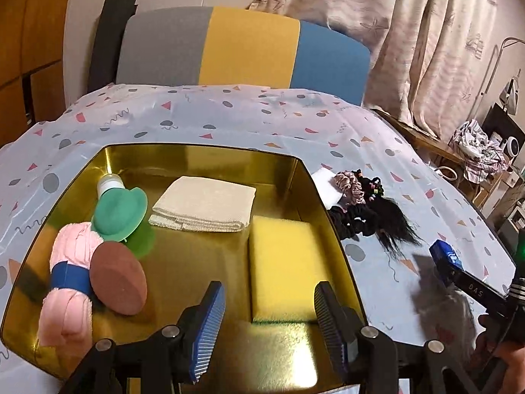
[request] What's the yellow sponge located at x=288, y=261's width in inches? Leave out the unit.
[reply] 2.7
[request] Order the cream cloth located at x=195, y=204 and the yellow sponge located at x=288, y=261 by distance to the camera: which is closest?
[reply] yellow sponge
